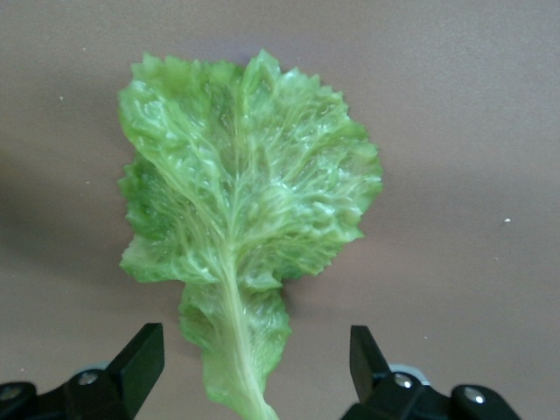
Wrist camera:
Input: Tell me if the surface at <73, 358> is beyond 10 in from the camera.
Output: No
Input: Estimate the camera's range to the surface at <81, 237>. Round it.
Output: 7 in
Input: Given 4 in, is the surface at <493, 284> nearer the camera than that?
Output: No
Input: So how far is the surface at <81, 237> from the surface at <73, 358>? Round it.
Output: 3 in
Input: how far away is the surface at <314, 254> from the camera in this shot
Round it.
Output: 6 in
